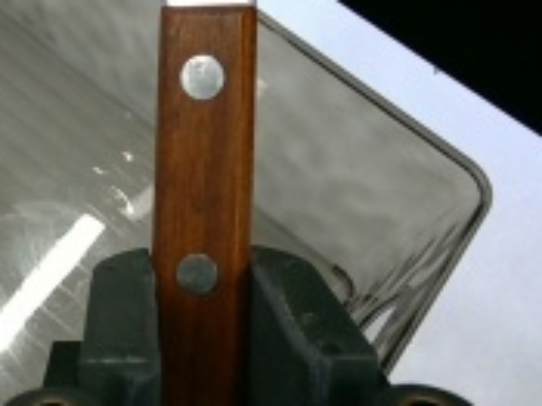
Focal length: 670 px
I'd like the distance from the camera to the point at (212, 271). 3.3 in
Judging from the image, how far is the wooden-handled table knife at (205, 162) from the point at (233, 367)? 1.1 in
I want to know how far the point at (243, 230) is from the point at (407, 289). 4.9 in
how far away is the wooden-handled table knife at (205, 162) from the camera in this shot 3.2 in
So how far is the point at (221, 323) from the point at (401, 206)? 6.0 in
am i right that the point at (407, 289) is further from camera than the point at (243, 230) Yes
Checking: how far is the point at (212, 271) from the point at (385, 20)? 19.1 in
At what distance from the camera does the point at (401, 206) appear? 9.1 in
